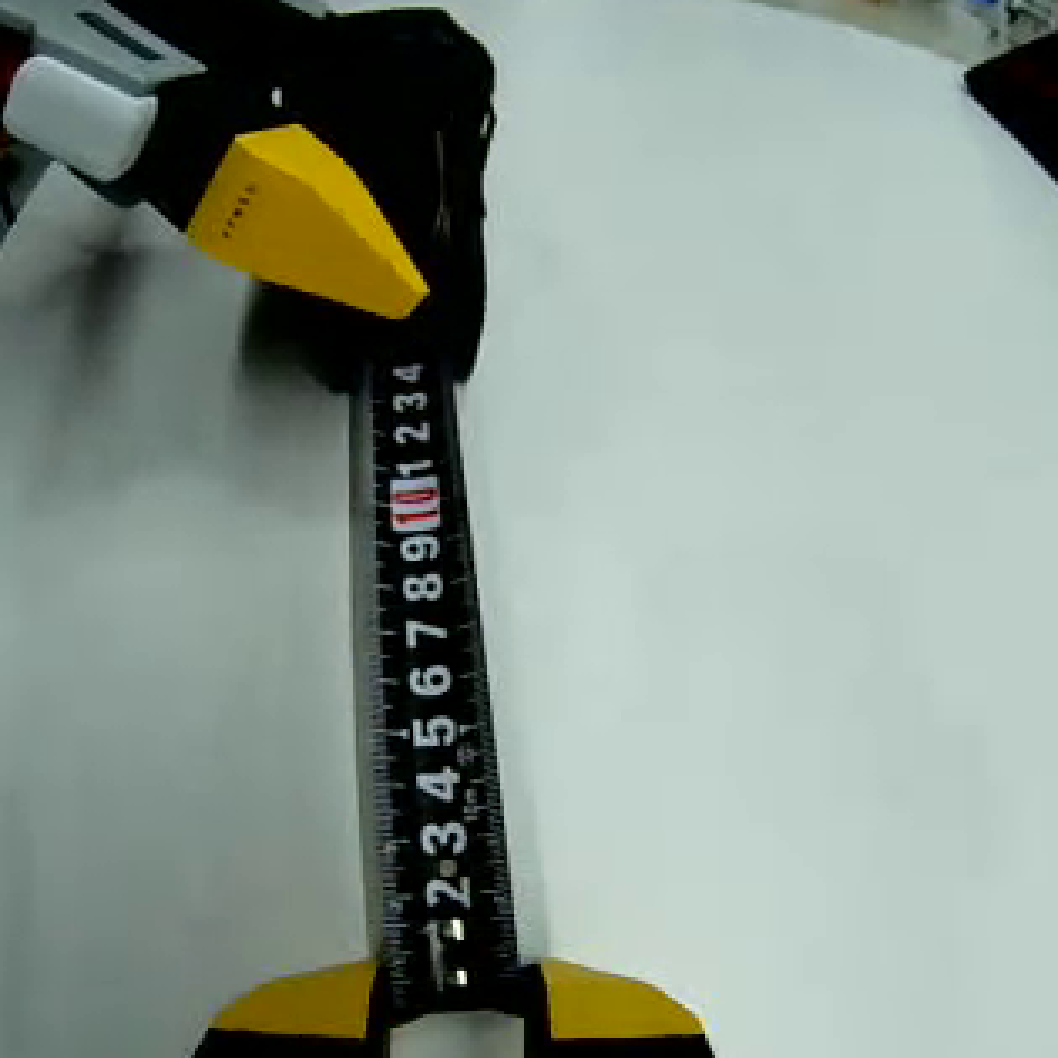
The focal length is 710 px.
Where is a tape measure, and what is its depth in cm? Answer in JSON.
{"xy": [445, 921], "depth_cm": 10.6}
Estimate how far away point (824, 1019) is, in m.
0.11
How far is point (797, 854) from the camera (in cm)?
12.6
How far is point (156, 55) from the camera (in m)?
0.12
